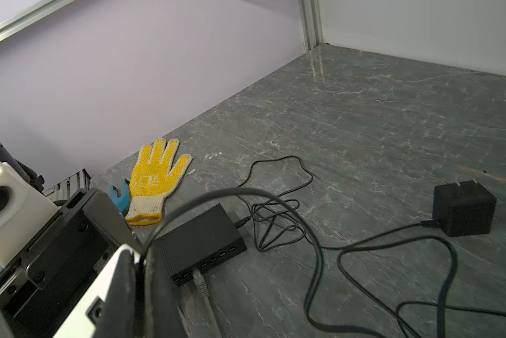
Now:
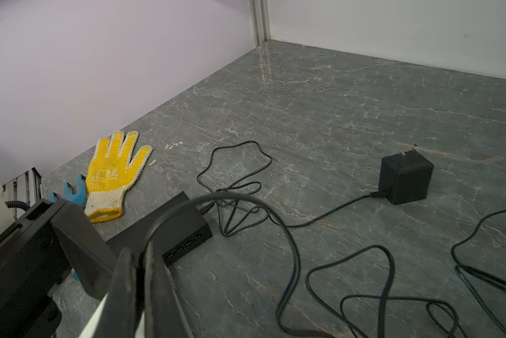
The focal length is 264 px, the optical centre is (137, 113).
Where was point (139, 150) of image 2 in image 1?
[179, 159]
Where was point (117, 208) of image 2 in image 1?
[157, 213]
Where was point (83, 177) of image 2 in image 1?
[127, 181]
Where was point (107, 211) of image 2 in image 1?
[148, 216]
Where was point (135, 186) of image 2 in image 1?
[175, 193]
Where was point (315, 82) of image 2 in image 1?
[370, 94]
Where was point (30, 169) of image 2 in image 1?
[81, 170]
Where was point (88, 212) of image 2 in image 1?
[130, 215]
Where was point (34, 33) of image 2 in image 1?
[85, 50]
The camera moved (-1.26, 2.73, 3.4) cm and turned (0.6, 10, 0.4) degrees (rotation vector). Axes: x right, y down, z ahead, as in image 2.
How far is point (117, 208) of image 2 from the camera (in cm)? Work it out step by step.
Match in image 1: (157, 213)
Lens distortion: small, but non-square pixels can throw off triangulation
Depth by eye ≈ 43.7 cm
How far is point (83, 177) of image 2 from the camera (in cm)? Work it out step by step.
Match in image 1: (127, 181)
Lens distortion: small
With the camera's turn undone = (127, 181) rotated by (-0.6, -10, -0.4) degrees = (80, 186)
Shift in y = 186 - 177 = 9 px, too small to triangulate
Depth by eye ≈ 53.7 cm
